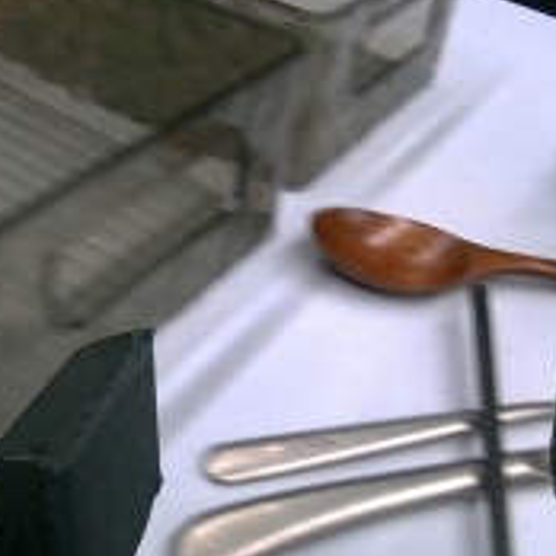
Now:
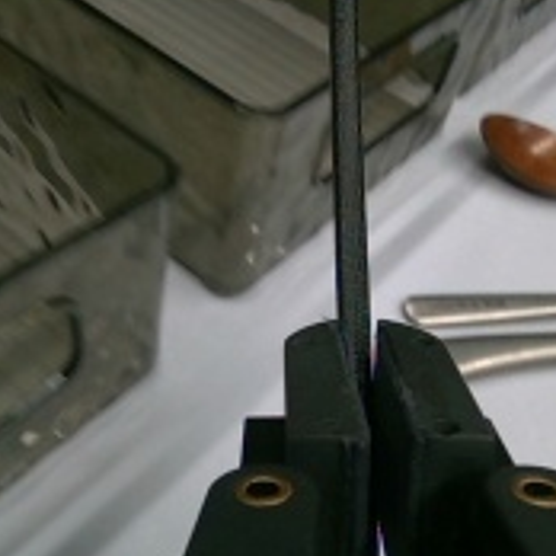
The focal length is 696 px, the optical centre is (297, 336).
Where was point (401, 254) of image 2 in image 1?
[210, 390]
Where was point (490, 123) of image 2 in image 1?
[324, 217]
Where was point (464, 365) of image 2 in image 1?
[273, 534]
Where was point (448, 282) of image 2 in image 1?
[267, 420]
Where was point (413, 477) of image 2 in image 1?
on the gripper
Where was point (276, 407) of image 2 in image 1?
out of view
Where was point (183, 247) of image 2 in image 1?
out of view
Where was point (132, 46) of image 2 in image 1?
out of view
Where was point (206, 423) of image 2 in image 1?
out of view
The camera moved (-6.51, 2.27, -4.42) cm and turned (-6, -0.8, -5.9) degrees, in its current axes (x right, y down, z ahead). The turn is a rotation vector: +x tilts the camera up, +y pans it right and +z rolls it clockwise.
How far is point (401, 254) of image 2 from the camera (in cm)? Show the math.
Match in image 1: (210, 390)
Lens distortion: small
Corrected for the turn = (210, 390) rotated by (6, 0.8, 5.9) degrees = (219, 308)
Shift in x = 219 − 401 = -182 px
Pixels from centre = 219 − 297 = -78 px
Depth = (focal length × move right − pixels from centre × move ahead) ÷ shift = (696 × (-6.51) − (-78) × (-4.42)) ÷ (-182) = (-4530.96 − 344.76) ÷ (-182) = -4875.72 ÷ (-182) = 26.8 cm
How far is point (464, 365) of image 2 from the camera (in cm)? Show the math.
Match in image 1: (273, 534)
Lens distortion: small
Corrected for the turn = (273, 534) rotated by (6, 0.8, 5.9) degrees = (267, 454)
Shift in x = 267 − 464 = -197 px
Pixels from centre = 267 − 297 = -30 px
Depth = (focal length × move right − pixels from centre × move ahead) ÷ shift = (696 × (-6.51) − (-30) × (-4.42)) ÷ (-197) = (-4530.96 − 132.6) ÷ (-197) = -4663.56 ÷ (-197) = 23.7 cm
